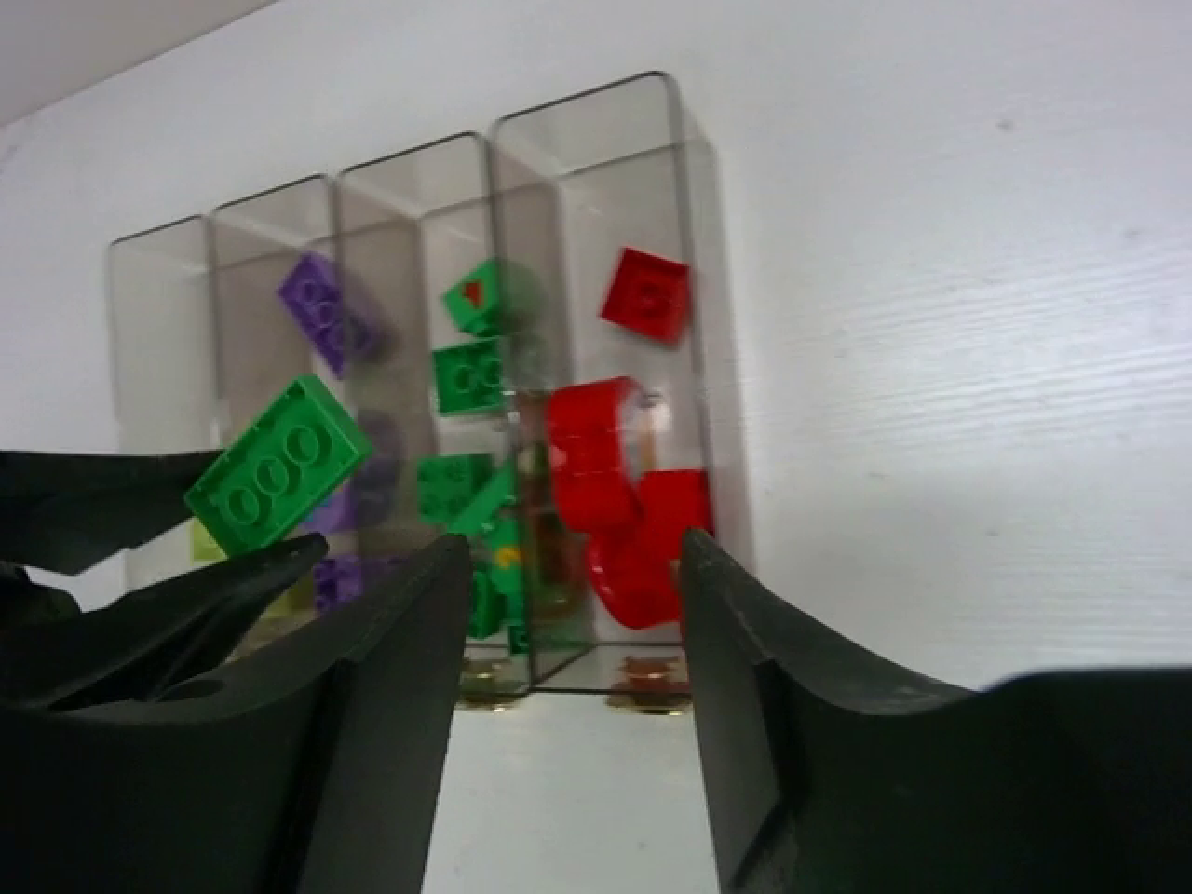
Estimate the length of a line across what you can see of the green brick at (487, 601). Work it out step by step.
True size ≈ 2.6 cm
Edges: (484, 637), (490, 581)
Size in pixels = √((490 − 484)² + (637 − 581)²) = 56 px
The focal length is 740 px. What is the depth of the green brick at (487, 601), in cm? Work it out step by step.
Depth = focal length × true size ÷ size in pixels = 740 × 2.6 ÷ 56 = 34.4 cm
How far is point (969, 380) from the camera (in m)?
0.280
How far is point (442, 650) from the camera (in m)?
0.125
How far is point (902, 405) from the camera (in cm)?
28.9
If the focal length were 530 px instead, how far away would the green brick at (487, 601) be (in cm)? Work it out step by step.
Depth = focal length × true size ÷ size in pixels = 530 × 2.6 ÷ 56 = 24.6 cm
